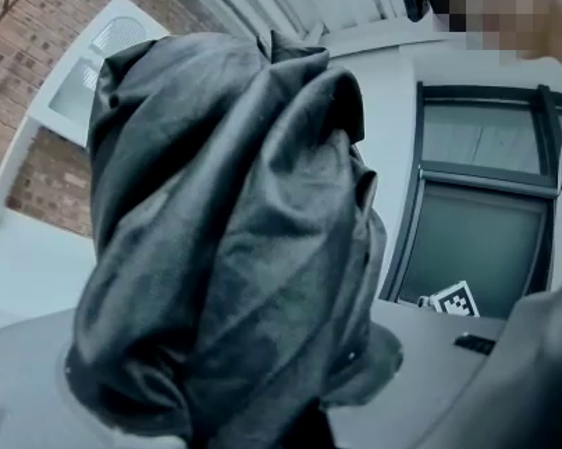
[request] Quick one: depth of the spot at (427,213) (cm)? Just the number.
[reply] 119.0
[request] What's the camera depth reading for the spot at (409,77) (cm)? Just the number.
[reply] 104.5
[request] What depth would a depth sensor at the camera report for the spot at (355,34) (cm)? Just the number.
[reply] 118.7
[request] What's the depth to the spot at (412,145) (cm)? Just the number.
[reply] 109.2
